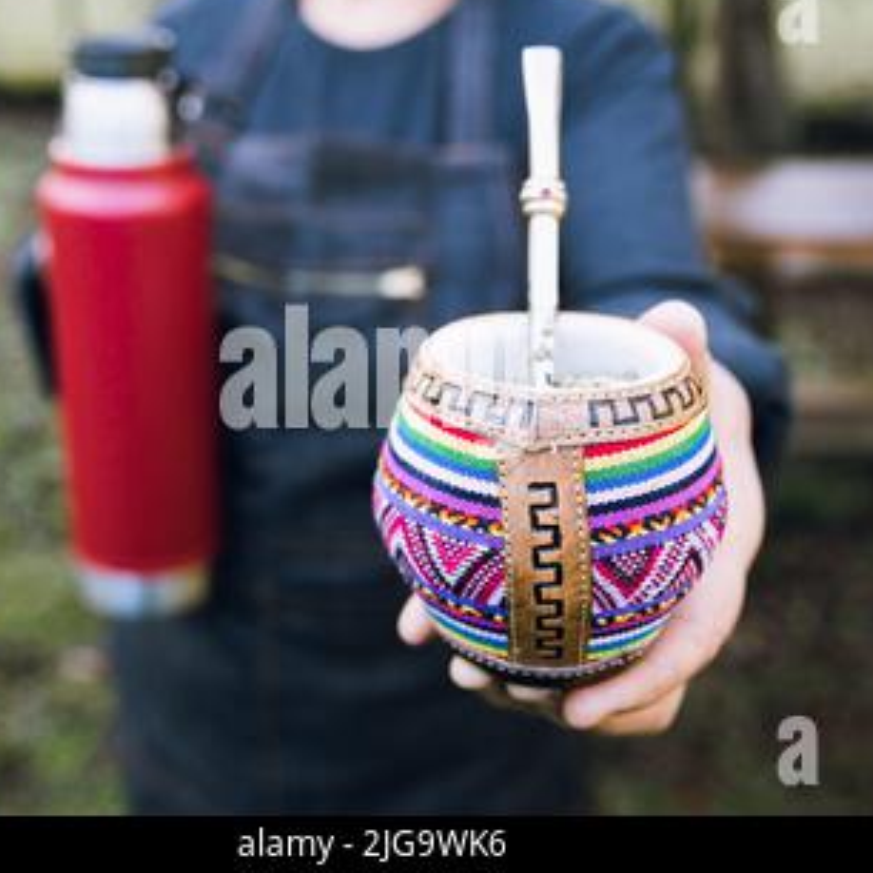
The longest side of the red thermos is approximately 258 mm.
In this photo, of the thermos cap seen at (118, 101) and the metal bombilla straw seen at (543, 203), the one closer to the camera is the metal bombilla straw.
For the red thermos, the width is 72 mm.
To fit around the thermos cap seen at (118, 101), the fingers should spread 59 mm.
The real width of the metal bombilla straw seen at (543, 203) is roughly 14 mm.
